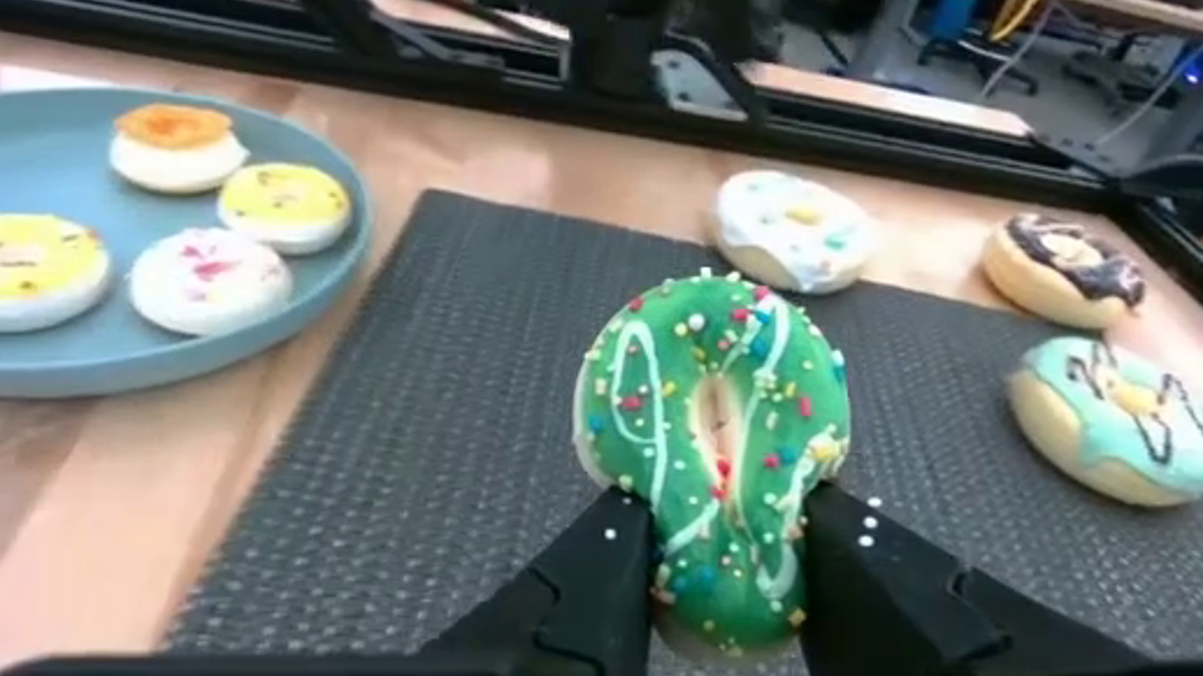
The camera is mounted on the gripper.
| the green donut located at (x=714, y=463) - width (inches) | 1.3 |
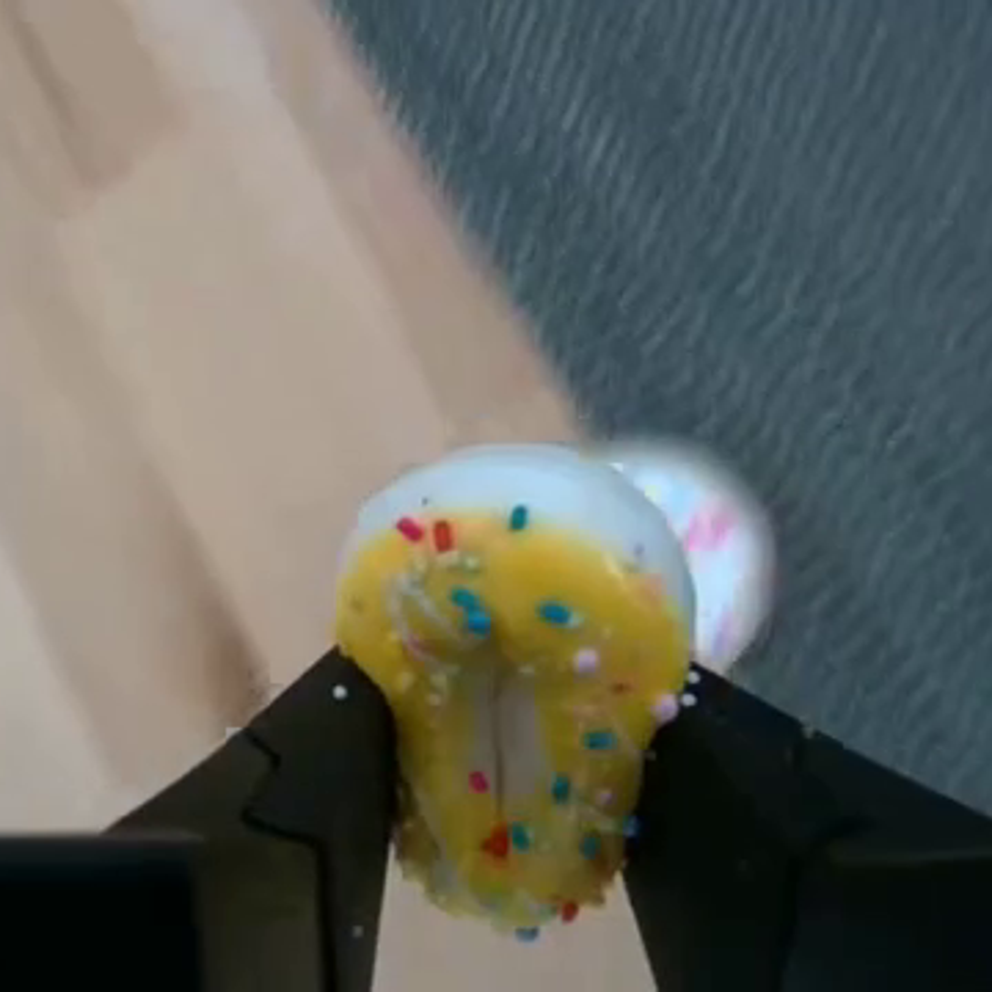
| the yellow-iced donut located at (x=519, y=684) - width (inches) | 1.1 |
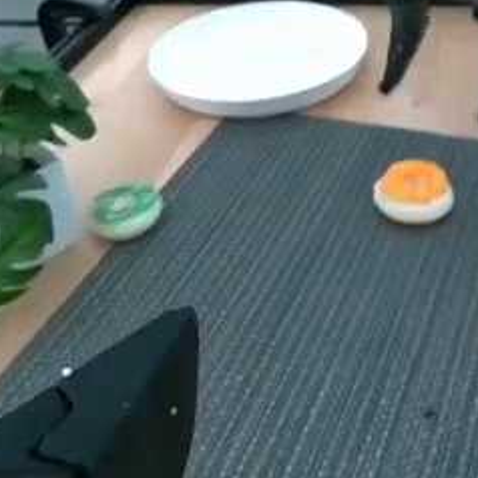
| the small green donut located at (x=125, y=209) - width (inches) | 1.8 |
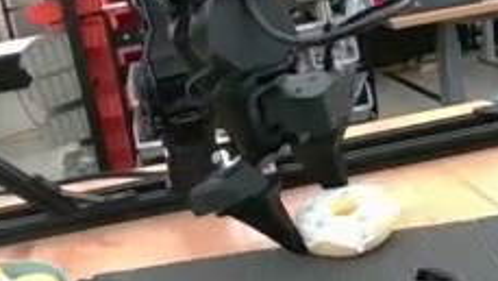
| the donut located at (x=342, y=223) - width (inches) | 3.5 |
